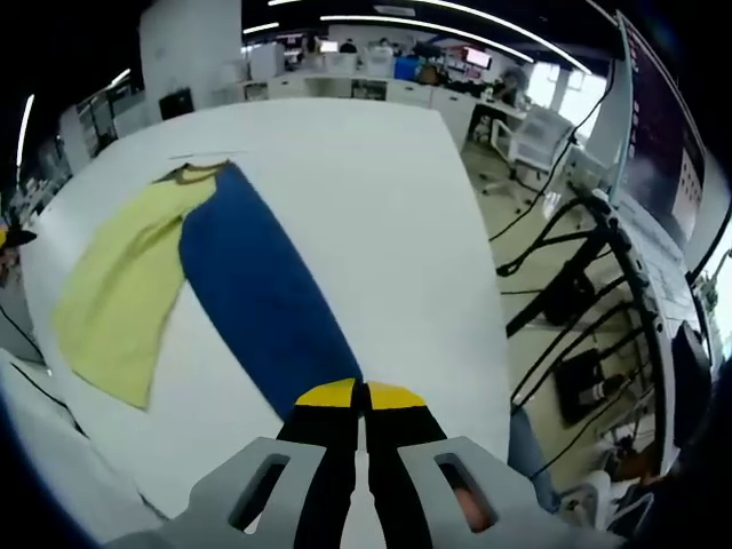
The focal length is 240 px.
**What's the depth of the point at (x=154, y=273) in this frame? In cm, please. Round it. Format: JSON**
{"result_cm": 22}

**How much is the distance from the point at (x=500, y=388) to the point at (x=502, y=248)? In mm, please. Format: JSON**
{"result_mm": 1579}

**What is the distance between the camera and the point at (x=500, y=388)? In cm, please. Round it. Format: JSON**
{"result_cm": 17}

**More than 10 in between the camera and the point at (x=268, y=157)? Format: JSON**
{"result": true}

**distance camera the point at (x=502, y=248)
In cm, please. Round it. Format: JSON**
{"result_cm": 147}

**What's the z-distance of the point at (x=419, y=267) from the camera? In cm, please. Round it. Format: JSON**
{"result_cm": 25}

